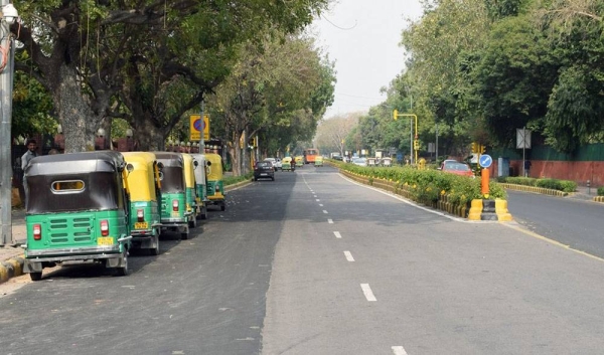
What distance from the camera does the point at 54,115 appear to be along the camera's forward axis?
5119 centimetres

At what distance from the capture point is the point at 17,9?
21.7 metres

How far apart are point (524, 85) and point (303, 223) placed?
35881 mm

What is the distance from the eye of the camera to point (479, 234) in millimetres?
22484

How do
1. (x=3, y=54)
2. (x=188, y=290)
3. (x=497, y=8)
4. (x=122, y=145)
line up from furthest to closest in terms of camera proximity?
(x=497, y=8) → (x=122, y=145) → (x=3, y=54) → (x=188, y=290)

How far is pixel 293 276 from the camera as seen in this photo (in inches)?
588

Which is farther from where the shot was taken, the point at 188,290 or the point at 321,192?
the point at 321,192

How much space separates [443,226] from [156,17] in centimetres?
1002

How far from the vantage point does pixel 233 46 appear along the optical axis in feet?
109

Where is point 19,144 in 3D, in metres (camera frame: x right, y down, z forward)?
(-11.19, -1.32, 35.28)

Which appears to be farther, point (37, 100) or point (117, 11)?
point (37, 100)

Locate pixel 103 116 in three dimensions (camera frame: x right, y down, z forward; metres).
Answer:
(-6.01, -1.86, 26.89)

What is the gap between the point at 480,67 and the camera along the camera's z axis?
61.1 m

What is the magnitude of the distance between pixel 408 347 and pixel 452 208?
70.3ft

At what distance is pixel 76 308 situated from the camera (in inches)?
480

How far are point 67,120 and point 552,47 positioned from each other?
38604 millimetres

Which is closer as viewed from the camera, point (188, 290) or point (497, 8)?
point (188, 290)

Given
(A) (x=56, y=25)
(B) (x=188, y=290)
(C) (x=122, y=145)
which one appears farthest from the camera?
(C) (x=122, y=145)

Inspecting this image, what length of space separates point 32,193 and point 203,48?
1420cm

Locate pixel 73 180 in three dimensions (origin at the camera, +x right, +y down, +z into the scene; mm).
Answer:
(-4009, 53, 15648)

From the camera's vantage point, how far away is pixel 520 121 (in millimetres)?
64250

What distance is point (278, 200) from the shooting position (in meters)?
41.0

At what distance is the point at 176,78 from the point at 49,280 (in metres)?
26.0
